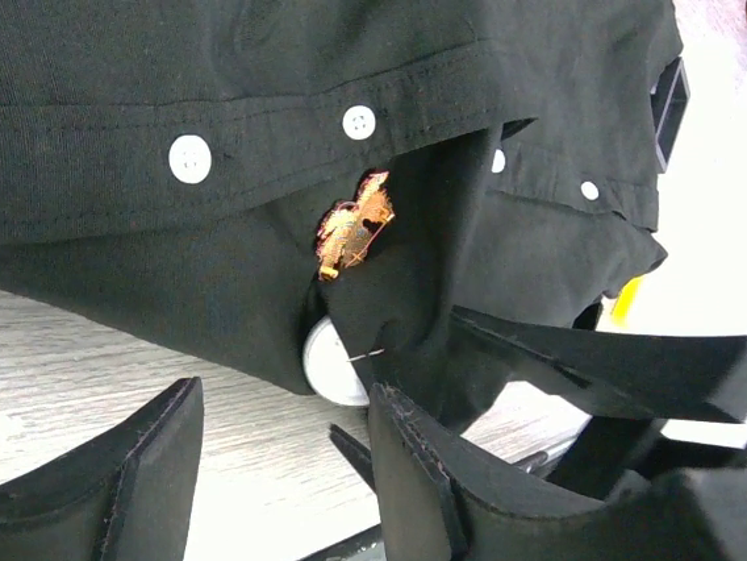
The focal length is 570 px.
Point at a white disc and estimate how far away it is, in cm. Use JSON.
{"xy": [330, 362], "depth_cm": 21.4}
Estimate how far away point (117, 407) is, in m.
0.199
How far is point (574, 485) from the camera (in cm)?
20.7
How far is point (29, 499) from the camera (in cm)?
6.9
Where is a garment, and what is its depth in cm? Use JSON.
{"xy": [65, 224], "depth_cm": 13.0}
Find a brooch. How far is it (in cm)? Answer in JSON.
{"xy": [354, 224], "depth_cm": 21.4}
